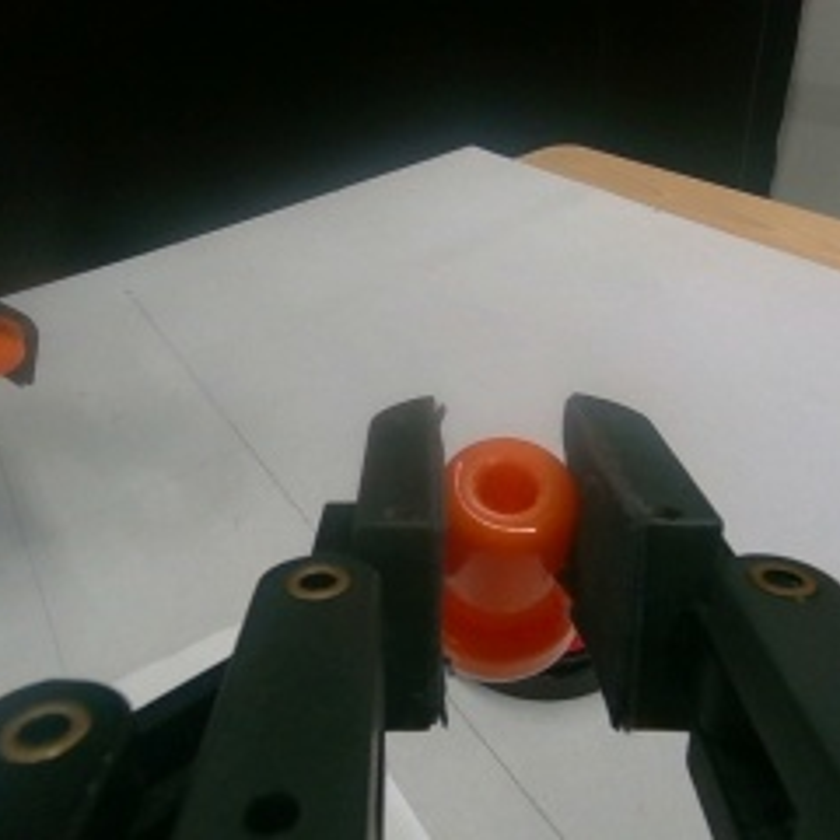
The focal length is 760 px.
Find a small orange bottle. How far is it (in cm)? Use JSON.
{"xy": [512, 491], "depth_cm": 9.7}
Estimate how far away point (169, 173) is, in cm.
56.6
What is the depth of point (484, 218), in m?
0.490
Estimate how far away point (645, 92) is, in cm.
102.6
